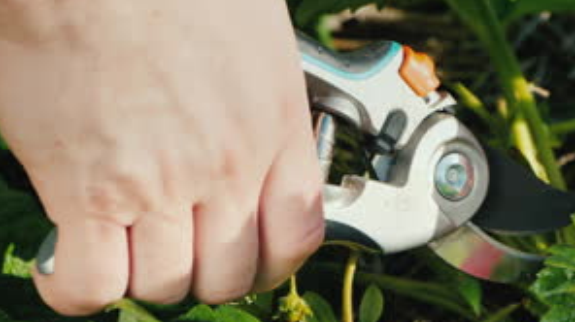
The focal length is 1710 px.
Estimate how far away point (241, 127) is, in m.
0.448
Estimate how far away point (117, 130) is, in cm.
43.4
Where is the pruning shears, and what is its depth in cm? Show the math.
Position in the image: (418, 169)
Edges: (313, 111), (558, 227)
Size in the image = sqrt((558 - 313)**2 + (227 - 111)**2) = 271 px
Physical size ~ 8.1 cm
Distance = focal length * physical size / size in the image = 1710 * 8.1 / 271 = 51.1 cm
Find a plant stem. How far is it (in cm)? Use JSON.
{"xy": [519, 97], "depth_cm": 61.0}
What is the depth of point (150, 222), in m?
0.449
